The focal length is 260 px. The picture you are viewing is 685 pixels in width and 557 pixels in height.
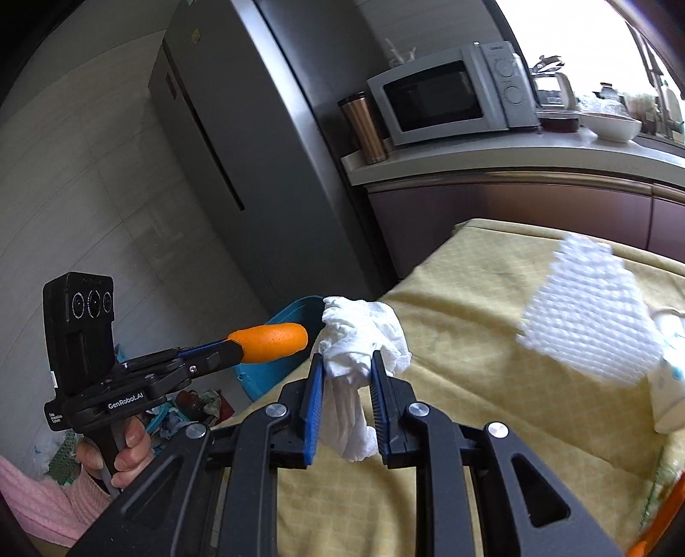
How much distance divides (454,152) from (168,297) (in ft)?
4.601

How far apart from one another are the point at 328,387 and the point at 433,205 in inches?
22.38

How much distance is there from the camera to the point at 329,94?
0.586 m

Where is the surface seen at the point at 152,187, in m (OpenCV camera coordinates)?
(-1.005, -0.567, 1.006)

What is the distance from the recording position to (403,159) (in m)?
0.548

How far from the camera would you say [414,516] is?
115 mm

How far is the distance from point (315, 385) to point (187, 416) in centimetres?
149.2

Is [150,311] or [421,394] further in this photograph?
[150,311]

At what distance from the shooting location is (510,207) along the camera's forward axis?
0.444 meters

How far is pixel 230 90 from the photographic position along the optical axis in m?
0.541

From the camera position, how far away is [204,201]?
114.1cm

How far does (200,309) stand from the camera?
1308 mm

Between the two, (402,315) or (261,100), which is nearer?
(402,315)

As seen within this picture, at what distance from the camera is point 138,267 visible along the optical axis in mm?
1025

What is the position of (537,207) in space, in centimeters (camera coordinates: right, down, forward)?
(38.7, -17.9, 40.2)

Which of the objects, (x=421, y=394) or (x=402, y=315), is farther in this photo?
(x=402, y=315)

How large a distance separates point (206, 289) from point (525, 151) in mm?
1498
